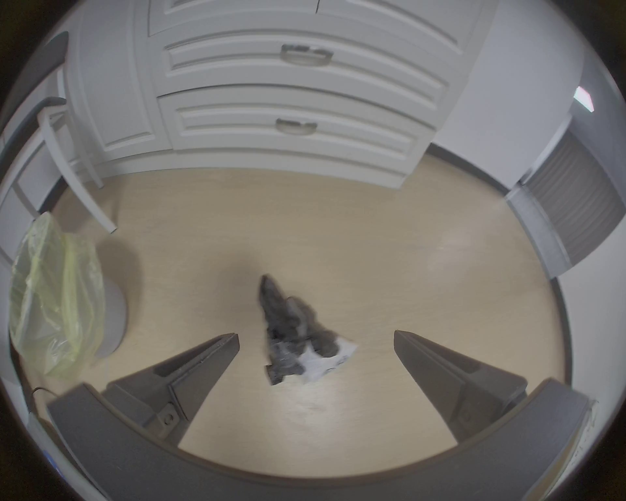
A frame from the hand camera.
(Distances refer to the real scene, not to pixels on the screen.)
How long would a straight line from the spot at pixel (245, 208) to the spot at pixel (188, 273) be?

roughly 0.209 m

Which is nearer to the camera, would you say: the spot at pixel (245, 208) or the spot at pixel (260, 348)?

the spot at pixel (260, 348)

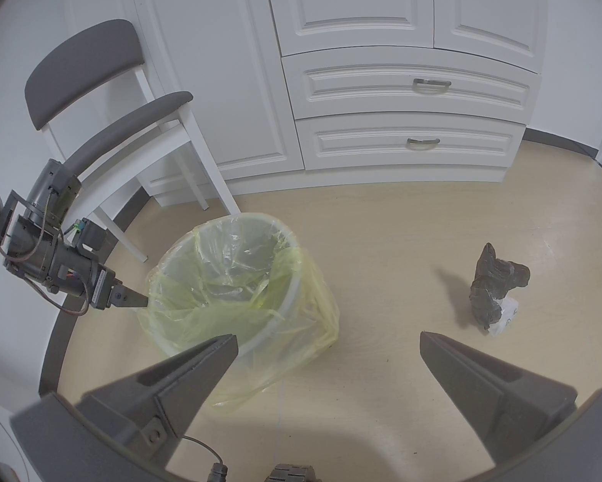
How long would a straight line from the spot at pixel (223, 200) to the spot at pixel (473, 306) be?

roughly 0.591 m

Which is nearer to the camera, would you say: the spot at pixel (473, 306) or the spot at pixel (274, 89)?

the spot at pixel (473, 306)

